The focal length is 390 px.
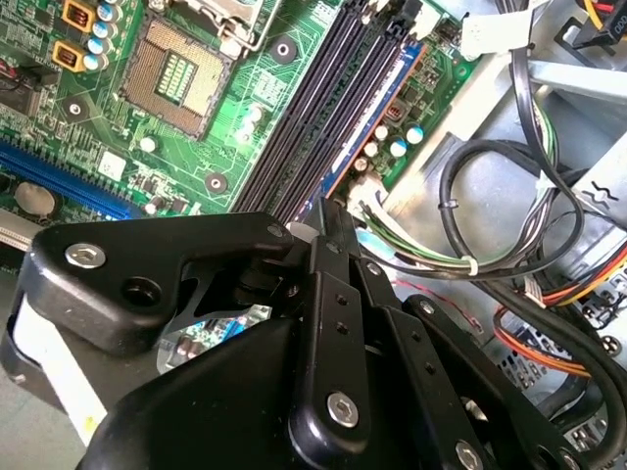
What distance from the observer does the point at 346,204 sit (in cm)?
19.6

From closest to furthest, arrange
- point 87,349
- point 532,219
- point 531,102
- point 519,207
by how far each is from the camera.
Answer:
point 87,349, point 531,102, point 532,219, point 519,207

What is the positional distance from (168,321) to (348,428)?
36 millimetres

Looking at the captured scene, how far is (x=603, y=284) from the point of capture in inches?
9.19

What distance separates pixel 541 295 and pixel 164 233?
0.196m

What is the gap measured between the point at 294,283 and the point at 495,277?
0.385 feet

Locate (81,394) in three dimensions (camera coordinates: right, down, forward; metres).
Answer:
(-0.037, 0.025, 0.061)

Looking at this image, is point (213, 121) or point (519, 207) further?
point (519, 207)

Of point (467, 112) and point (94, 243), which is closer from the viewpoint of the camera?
point (94, 243)

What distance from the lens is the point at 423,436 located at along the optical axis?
68 mm

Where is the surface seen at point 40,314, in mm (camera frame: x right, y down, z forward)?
(-46, 14, 65)

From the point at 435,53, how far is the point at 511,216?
10.8 cm

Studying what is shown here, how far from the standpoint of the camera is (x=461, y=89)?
189 mm

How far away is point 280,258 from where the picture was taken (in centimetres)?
11.0

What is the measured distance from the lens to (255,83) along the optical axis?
0.600 feet

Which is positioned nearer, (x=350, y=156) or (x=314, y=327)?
(x=314, y=327)

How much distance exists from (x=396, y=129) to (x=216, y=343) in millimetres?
178

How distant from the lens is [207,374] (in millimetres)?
65

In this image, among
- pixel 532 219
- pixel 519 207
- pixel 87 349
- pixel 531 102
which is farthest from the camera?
pixel 519 207

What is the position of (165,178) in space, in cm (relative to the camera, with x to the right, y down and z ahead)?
(-7.8, -3.0, 20.6)

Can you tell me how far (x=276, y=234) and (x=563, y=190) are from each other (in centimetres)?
12.6

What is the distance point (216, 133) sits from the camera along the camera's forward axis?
195 millimetres

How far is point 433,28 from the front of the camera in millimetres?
159
